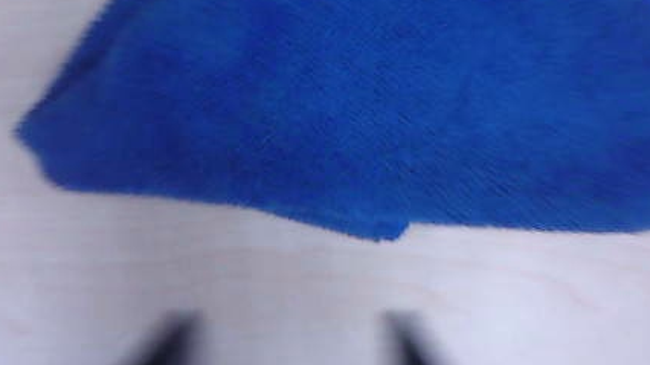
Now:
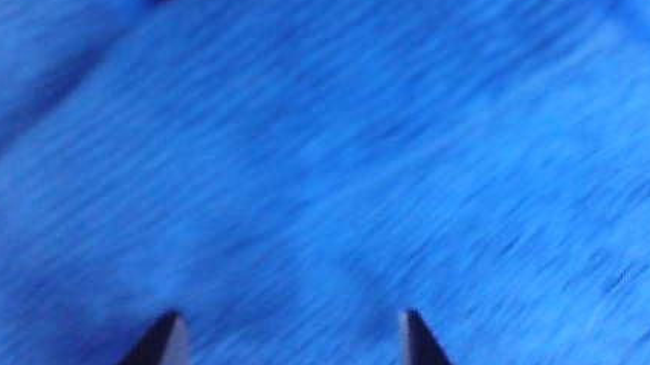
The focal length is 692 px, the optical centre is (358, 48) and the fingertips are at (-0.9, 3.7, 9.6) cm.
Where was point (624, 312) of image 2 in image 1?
[531, 35]
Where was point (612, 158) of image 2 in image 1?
out of view
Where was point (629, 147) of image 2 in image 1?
out of view
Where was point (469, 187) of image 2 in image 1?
out of view
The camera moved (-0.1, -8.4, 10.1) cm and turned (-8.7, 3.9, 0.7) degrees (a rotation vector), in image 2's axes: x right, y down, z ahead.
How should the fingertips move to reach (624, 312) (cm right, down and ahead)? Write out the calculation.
Same point in image 1: (531, 35)
Lens distortion: small
With the camera's turn undone = (531, 35) rotated by (8.7, -3.9, -0.7) degrees = (483, -72)
Shift in y = -72 − 312 = -384 px
Pixels from centre = -72 − 48 = -120 px
Depth = (focal length × move down − pixels from centre × move ahead) ÷ shift = (692 × (-8.4) − (-120) × 10.1) ÷ (-384) = (-5812.8 − (-1212)) ÷ (-384) = -4600.8 ÷ (-384) = 12.0 cm
Right of the camera = (x − centre x) × depth ÷ focal length = (624 − 358) × 12.0 ÷ 692 = 4.6 cm
Down from the camera = (y − centre y) × depth ÷ focal length = (312 − 48) × 12.0 ÷ 692 = 4.6 cm
Offset = (right, down, depth) − fingertips = (4.6, 4.6, 12.0) − (-0.9, 3.7, 9.6) = (5.5, 0.9, 2.4) cm
Would closing now pinch that exact spot? no
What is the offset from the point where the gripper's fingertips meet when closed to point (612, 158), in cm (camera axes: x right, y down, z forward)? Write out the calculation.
Same point in image 1: out of view, so can't triangulate
Depth by eye ≈ 10.7 cm
Right of the camera = (x − centre x) × depth ÷ focal length = (612 − 358) × 10.7 ÷ 692 = 3.9 cm
Down from the camera = (y − centre y) × depth ÷ focal length = (158 − 48) × 10.7 ÷ 692 = 1.7 cm
Offset = (right, down, depth) − fingertips = (3.9, 1.7, 10.7) − (-0.9, 3.7, 9.6) = (4.8, -2.0, 1.1) cm
Would closing now pinch that exact spot? no
